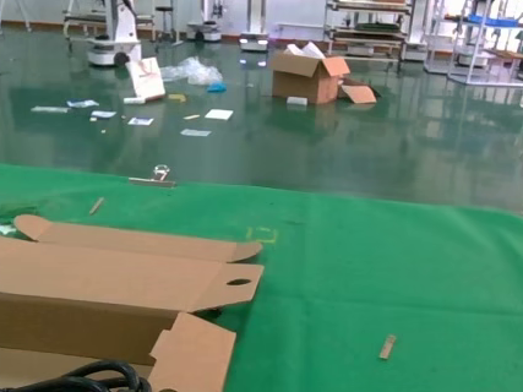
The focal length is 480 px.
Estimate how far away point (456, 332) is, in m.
0.471
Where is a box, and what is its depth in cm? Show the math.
Position in the image: (301, 76)
Opposite edges: (273, 76), (338, 81)
Apparent span = √((338 − 273)² + (81 − 76)²) = 65 px
Actual span ≈ 55.1 cm
Distance = focal length × actual span ÷ apparent span = 480 × 55.1 ÷ 65 = 406.9 cm
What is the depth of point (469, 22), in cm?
515.3
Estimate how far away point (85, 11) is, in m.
5.452
